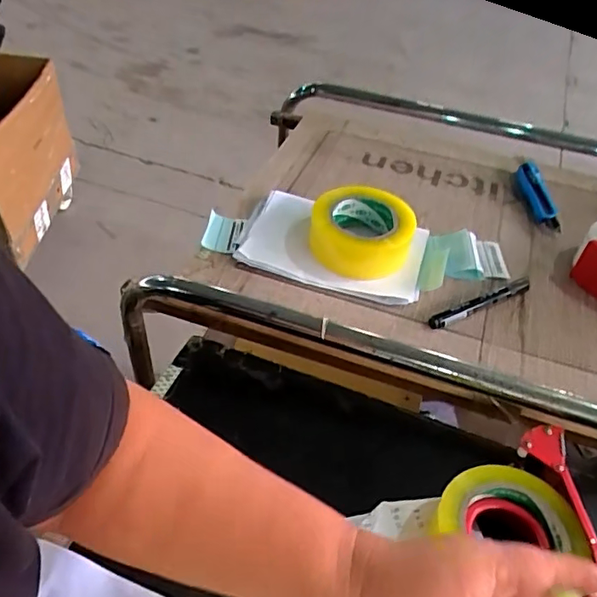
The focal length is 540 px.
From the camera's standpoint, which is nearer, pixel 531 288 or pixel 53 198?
pixel 531 288

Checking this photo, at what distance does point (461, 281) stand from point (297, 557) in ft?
1.432

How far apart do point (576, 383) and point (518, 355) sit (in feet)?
0.203

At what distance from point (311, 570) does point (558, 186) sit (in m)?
0.736

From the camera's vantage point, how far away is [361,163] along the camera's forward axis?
85.0cm

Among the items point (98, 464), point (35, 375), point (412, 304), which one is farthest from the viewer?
point (412, 304)

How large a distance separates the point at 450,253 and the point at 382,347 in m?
0.205

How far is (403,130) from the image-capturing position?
0.922 meters

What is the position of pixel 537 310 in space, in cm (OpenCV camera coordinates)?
(27.6, 1.4, 62.6)

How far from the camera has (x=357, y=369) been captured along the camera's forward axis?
580mm

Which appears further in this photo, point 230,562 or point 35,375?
point 230,562

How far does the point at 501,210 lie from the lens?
0.776 m

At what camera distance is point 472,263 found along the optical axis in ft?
2.153

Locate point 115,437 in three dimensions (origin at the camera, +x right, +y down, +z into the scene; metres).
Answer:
(-0.104, 0.079, 0.305)

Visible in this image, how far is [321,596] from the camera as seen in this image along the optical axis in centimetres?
29.8

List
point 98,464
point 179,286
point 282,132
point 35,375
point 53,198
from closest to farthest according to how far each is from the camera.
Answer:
point 35,375
point 98,464
point 179,286
point 282,132
point 53,198

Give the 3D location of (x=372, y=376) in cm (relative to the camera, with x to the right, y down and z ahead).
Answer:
(7.9, 8.4, 58.1)

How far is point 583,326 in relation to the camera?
61.4 centimetres

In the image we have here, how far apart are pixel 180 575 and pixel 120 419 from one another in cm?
10.4

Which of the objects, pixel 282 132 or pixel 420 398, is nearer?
pixel 420 398

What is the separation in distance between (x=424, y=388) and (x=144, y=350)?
1.118 ft

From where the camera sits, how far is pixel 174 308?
0.600 metres

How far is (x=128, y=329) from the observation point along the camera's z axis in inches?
24.58
